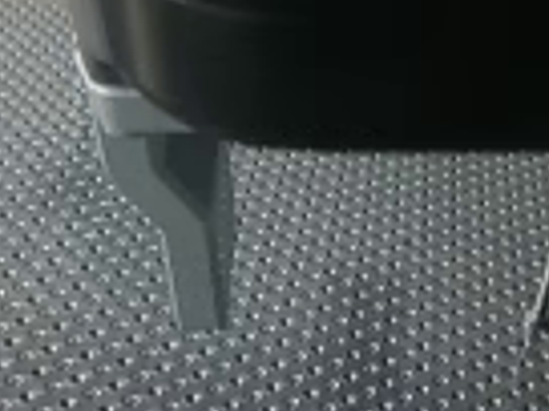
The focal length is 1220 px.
[INFO] the point at (x=320, y=308) observed depth: 28.2 inches.
[INFO] depth of the point at (x=450, y=336): 27.9 inches.
[INFO] camera range to the point at (x=280, y=159): 34.0 inches.
[INFO] camera depth of the point at (x=490, y=231): 32.2 inches.
[INFO] the point at (x=486, y=304) or the point at (x=58, y=134) farther away: The point at (x=58, y=134).
[INFO] the point at (x=292, y=396) depth value: 25.3 inches.
